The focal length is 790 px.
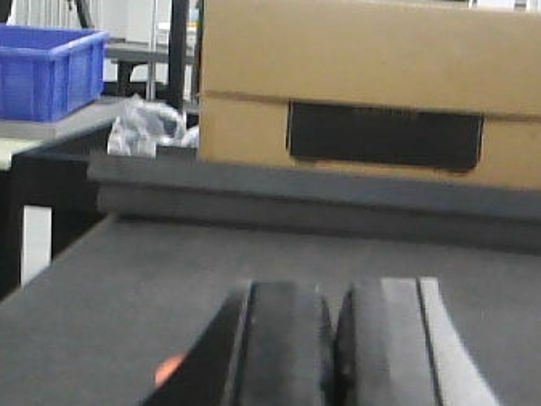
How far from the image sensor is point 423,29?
924 millimetres

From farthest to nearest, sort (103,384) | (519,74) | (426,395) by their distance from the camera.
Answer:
(519,74), (103,384), (426,395)

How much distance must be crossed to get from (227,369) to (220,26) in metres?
0.88

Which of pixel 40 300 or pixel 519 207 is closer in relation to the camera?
pixel 40 300

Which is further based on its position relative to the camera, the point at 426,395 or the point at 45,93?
the point at 45,93

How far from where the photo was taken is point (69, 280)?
0.82 metres

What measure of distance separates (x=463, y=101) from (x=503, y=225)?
15.6 cm

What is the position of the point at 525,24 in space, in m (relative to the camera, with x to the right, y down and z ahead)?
(0.304, -0.211, 0.915)

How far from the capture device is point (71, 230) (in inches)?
58.13

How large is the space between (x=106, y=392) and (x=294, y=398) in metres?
0.55

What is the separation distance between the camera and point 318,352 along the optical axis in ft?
0.31

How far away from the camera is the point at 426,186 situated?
3.106 feet

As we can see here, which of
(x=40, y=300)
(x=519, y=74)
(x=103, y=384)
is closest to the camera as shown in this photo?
(x=103, y=384)

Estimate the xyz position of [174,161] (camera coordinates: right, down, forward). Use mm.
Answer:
(-116, -51, 973)

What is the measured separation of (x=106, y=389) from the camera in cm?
61.1

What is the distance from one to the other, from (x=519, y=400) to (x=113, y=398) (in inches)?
11.88

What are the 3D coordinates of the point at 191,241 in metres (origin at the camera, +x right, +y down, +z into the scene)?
(-0.090, 0.044, 0.938)

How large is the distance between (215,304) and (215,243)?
0.17 m

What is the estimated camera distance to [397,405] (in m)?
0.09

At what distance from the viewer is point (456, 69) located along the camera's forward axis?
93.2 cm

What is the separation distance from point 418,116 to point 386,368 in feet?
2.91

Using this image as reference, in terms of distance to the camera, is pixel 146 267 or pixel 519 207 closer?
pixel 146 267

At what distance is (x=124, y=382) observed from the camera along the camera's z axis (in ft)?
2.04
